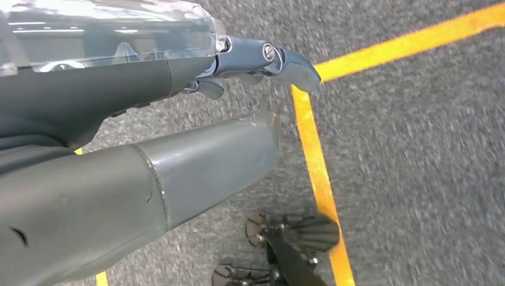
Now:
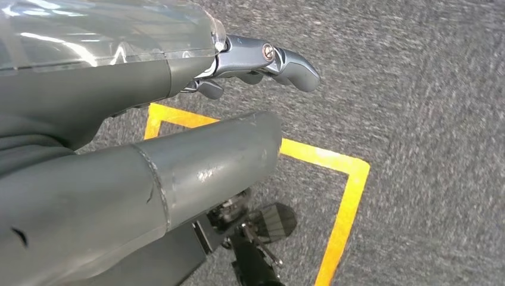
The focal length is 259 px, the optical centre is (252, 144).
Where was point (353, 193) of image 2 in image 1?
out of view
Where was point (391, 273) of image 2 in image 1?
out of view
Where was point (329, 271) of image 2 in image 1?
out of view
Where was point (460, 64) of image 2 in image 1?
out of view
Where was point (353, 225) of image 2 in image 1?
out of view
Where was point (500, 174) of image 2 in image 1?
out of view
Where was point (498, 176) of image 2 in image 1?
out of view
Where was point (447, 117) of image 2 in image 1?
out of view
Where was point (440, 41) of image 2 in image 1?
out of view
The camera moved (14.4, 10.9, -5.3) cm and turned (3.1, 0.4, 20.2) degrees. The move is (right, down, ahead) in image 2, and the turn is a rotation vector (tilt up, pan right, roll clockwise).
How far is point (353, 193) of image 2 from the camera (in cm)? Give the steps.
In image 1: out of view, so can't triangulate
Depth ≈ 44.6 cm
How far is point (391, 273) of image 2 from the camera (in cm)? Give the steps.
In image 1: out of view, so can't triangulate
Depth ≈ 45.8 cm
